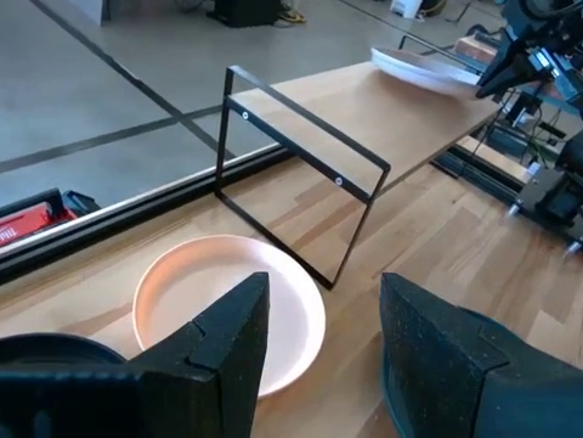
<question>Figure out if the end effector must move up or down in its own image frame to point at the peach plate at pixel 279,320.</question>
<answer>down</answer>
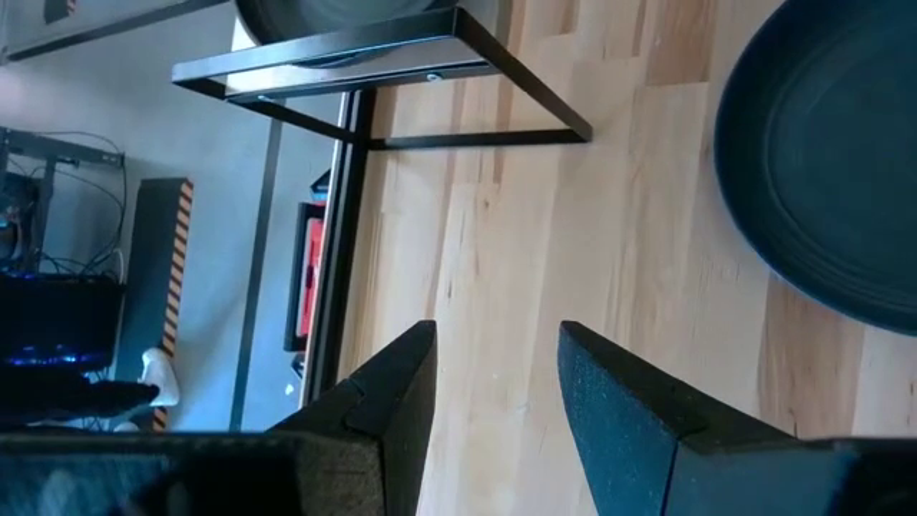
<question>Figure out if the end effector must move up or down in its own image frame to point at the mid-table black plate at pixel 831,158.</question>
<answer>up</answer>
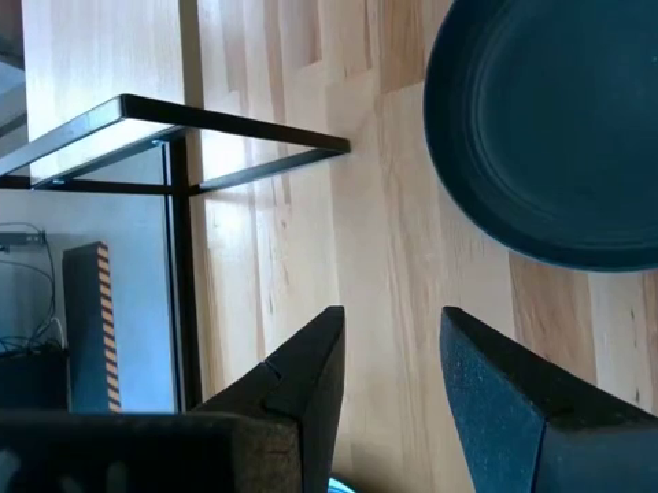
<question>Figure out if the end effector must move up or down in its own image frame to point at the black plate at pixel 616,123.</question>
<answer>up</answer>
